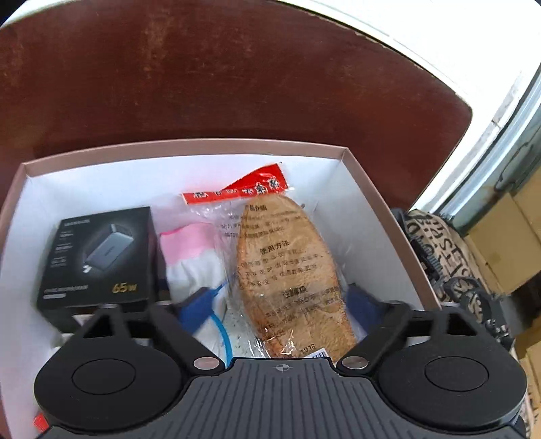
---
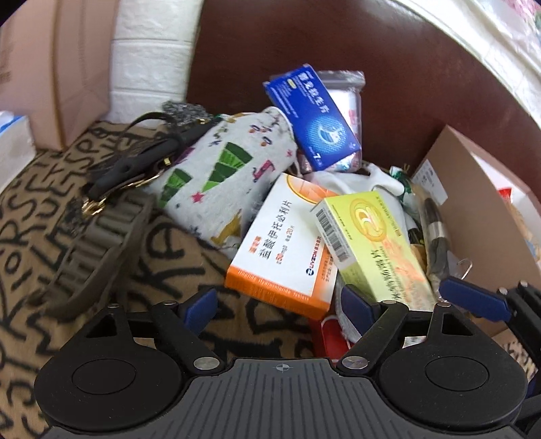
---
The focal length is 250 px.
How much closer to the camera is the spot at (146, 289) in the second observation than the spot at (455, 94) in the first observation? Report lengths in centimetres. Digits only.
7.5
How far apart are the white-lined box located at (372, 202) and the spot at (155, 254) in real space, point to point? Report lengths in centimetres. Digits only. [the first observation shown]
19.3
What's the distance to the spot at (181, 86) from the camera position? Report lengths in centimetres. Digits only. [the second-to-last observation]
14.6
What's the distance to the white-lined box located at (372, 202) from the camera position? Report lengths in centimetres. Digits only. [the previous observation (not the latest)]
21.2
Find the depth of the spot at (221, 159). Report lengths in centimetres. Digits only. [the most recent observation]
18.1
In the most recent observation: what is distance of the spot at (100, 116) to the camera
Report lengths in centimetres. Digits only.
25.7
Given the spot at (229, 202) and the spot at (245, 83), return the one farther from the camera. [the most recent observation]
spot at (245, 83)
